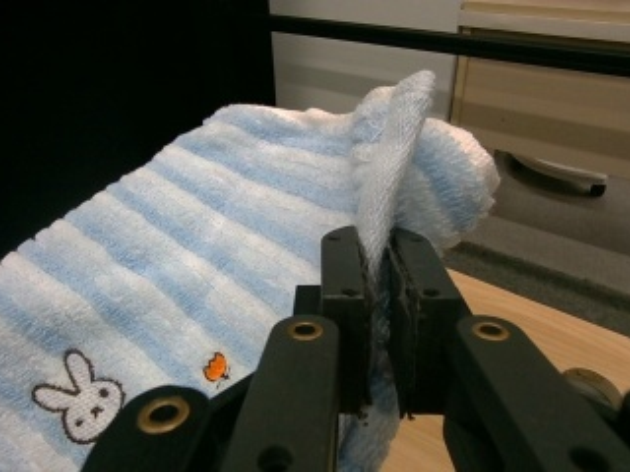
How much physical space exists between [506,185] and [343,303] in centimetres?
184.6

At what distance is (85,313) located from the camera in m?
0.137

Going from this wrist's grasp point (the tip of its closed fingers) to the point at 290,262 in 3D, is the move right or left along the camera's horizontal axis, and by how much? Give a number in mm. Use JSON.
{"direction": "left", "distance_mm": 23}

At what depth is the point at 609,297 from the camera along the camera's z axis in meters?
1.209

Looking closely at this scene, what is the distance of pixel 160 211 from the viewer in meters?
0.174

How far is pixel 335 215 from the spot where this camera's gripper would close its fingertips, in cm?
5.5

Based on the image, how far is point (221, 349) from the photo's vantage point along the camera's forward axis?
0.130 metres

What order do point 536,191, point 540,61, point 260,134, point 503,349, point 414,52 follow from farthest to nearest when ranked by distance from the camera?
1. point 536,191
2. point 414,52
3. point 540,61
4. point 260,134
5. point 503,349

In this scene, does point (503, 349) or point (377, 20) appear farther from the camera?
point (377, 20)

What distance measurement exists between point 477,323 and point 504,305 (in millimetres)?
402

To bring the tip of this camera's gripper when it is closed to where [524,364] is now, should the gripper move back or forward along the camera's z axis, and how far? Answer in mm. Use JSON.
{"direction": "back", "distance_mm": 51}

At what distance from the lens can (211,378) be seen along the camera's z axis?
12.1 cm

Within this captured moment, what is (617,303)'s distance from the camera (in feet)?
3.905

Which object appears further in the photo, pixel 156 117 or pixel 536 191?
pixel 536 191

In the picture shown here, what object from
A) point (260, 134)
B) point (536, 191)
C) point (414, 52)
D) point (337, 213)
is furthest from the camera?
point (536, 191)

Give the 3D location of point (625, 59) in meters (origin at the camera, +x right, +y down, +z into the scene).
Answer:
(0.670, -0.381, 0.887)

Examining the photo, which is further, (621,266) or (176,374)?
(621,266)

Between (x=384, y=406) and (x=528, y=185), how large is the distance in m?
1.866

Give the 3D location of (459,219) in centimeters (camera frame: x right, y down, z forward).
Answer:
(4.6, -0.5, 13.4)

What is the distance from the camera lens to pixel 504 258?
137.5 cm

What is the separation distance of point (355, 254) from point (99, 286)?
9.5 centimetres

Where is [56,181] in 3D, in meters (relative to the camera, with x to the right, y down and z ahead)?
(-0.752, -0.158, 1.274)

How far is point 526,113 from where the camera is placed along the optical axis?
3.999 feet

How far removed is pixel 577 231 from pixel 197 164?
1.604m

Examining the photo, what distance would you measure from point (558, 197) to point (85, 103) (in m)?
1.662

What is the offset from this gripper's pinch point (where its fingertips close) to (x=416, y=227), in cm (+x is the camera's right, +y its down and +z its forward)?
(1.9, -0.9, 2.4)

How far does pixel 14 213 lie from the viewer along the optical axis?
50.08 inches
